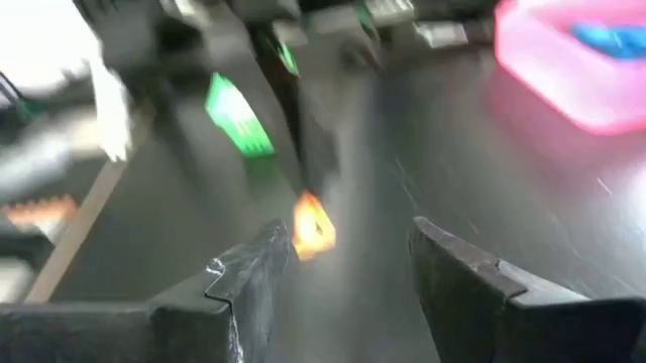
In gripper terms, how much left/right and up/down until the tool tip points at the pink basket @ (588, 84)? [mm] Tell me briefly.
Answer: Go 215 mm right and 34 mm up.
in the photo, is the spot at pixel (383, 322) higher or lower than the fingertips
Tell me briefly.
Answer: The spot at pixel (383, 322) is lower in the photo.
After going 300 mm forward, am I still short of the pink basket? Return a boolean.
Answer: false
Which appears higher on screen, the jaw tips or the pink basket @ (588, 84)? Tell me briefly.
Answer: In the 2D image, the pink basket @ (588, 84) appears higher than the jaw tips.
